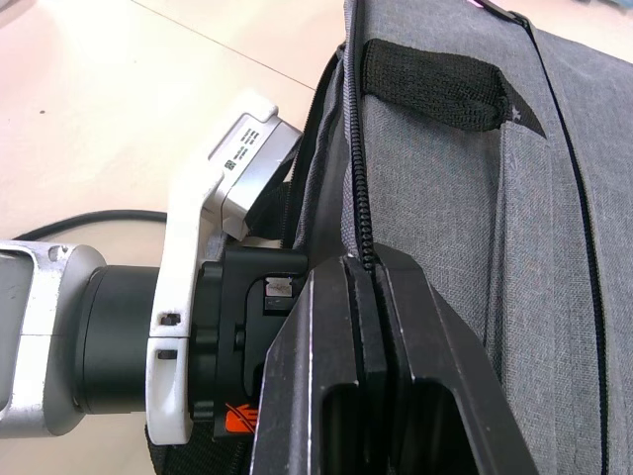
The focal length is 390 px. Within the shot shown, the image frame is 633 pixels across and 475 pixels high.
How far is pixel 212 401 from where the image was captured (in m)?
0.103

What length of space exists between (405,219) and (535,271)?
0.129 ft

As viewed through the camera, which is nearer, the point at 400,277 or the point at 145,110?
the point at 400,277

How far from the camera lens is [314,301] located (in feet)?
0.222

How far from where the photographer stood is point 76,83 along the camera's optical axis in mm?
267

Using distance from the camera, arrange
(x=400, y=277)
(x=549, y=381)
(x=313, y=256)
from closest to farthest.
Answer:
(x=400, y=277)
(x=549, y=381)
(x=313, y=256)

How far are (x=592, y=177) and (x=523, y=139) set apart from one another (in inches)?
1.31

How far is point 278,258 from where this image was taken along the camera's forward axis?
4.57 inches

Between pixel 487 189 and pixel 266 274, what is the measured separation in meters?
0.075

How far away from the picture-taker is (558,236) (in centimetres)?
11.9

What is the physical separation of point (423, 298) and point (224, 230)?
9.6 cm

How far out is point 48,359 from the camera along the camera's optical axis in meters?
0.099

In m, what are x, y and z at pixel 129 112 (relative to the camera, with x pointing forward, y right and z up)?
(0.260, -0.125, 0.082)

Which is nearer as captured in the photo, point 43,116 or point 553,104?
point 553,104

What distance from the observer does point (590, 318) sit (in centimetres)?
10.8

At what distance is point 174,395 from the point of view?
0.100 meters

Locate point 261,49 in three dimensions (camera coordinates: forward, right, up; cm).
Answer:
(29.9, -4.2, 14.2)

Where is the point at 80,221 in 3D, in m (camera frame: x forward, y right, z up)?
(0.220, -0.134, 0.008)

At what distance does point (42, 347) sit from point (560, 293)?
141 millimetres

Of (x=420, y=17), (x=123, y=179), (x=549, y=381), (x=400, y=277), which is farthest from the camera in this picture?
(x=123, y=179)

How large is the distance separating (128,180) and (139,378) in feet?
0.532

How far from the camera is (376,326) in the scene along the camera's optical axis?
65 mm

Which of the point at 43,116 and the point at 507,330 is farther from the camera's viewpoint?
the point at 43,116
